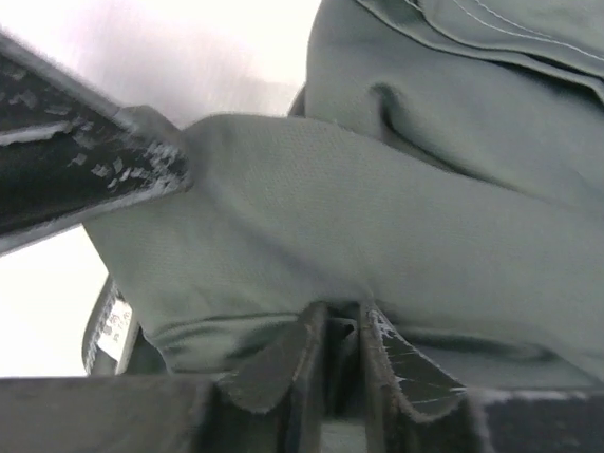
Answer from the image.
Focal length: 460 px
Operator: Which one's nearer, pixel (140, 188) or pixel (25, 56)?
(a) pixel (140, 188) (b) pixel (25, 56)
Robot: (b) pixel (25, 56)
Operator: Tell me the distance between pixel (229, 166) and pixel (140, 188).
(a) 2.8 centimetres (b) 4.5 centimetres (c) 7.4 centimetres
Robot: (a) 2.8 centimetres
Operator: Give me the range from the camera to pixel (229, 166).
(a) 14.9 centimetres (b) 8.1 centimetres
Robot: (a) 14.9 centimetres
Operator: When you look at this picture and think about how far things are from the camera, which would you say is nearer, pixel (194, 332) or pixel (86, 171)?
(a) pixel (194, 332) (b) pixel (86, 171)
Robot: (b) pixel (86, 171)
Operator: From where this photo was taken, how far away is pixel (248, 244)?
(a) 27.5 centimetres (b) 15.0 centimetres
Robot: (b) 15.0 centimetres
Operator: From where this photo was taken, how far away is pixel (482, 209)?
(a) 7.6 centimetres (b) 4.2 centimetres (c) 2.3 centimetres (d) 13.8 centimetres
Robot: (d) 13.8 centimetres
